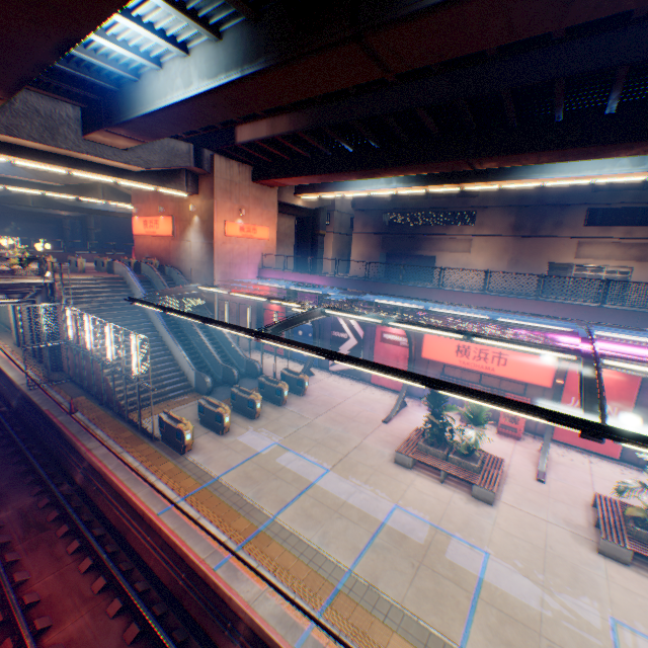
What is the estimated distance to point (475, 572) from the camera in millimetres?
9398

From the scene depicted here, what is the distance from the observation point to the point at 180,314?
10352mm

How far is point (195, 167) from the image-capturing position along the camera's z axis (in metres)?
22.4

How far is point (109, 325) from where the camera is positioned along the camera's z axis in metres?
15.7

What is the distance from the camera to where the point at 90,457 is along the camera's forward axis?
44.3 feet

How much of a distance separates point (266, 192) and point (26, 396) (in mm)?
21215

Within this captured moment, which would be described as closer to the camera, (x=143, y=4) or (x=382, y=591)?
(x=382, y=591)

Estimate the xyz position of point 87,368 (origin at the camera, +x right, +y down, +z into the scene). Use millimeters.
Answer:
(-13955, 2600, 19125)

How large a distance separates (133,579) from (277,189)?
87.0 feet

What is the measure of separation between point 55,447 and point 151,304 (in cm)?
1009

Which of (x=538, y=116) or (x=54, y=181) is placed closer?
(x=538, y=116)

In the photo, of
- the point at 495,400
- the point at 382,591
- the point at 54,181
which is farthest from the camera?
the point at 54,181

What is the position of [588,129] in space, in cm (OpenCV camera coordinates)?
(1124, -827, 1375)

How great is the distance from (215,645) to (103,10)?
15.8 metres

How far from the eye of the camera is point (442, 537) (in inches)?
415

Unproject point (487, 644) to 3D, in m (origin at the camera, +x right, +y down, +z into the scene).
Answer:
(3.86, 7.56, 7.64)

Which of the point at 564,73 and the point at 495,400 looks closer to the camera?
the point at 495,400

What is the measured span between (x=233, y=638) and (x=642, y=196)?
1599 inches

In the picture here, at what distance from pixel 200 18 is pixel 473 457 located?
18148 mm

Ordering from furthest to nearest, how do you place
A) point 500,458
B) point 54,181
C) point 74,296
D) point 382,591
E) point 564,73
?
point 54,181 → point 74,296 → point 500,458 → point 564,73 → point 382,591

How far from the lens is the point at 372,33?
762 centimetres

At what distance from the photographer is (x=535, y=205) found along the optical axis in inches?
1283

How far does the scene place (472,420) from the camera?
13484 mm
